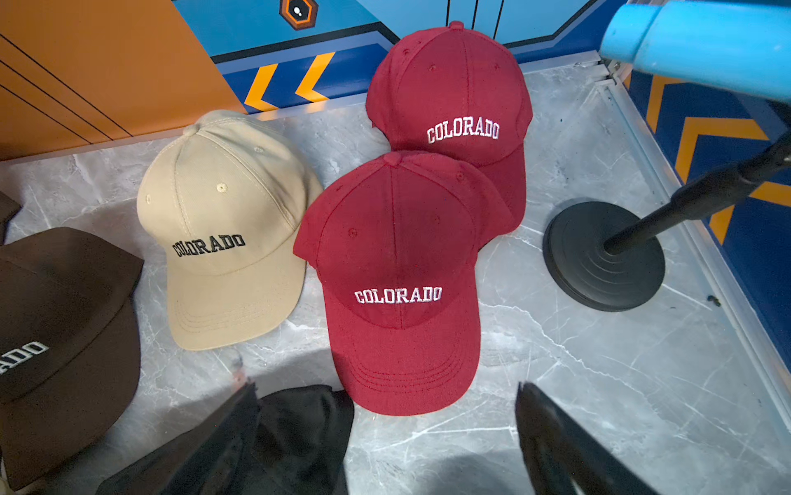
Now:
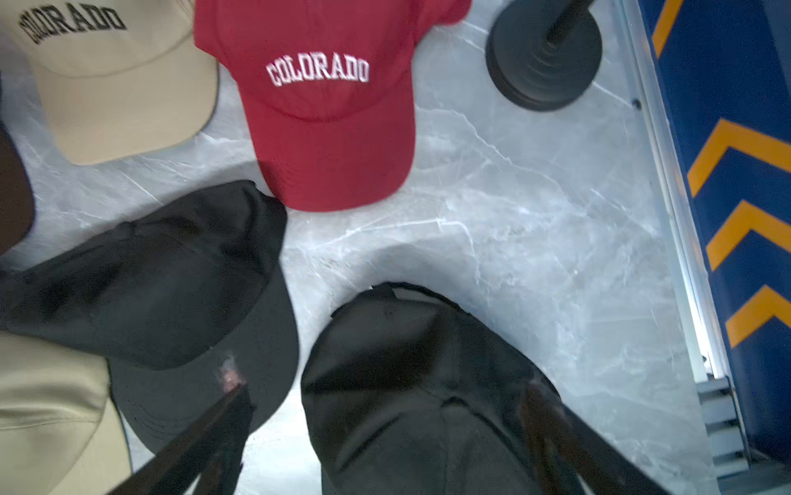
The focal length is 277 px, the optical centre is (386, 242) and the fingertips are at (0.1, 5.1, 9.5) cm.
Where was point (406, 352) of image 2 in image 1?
out of view
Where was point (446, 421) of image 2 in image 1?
out of view
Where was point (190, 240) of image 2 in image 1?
[272, 465]
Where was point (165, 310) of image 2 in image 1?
out of view
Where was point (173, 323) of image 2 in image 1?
out of view
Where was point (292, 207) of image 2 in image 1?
[360, 405]
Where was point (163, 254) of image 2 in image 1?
[246, 483]
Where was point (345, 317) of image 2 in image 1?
out of view
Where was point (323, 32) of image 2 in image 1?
[407, 274]
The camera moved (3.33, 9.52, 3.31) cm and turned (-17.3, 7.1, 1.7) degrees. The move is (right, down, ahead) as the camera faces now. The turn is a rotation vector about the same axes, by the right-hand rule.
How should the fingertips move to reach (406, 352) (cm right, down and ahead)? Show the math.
Same point in image 1: out of view, so can't triangulate
Estimated depth ≈ 18.6 cm
Right of the camera ≈ 1.3 cm
Down from the camera ≈ 6.9 cm
From the fingertips = (right, down, depth) − fingertips = (1.3, 6.9, 18.6) − (0.1, 5.1, 9.5) = (1.2, 1.8, 9.1) cm
Between the fingers? no
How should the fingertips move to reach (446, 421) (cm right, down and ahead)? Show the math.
Same point in image 1: out of view, so can't triangulate
Estimated depth ≈ 16.4 cm
Right of the camera ≈ 3.5 cm
Down from the camera ≈ 9.9 cm
From the fingertips = (right, down, depth) − fingertips = (3.5, 9.9, 16.4) − (0.1, 5.1, 9.5) = (3.4, 4.8, 6.9) cm
Between the fingers? no
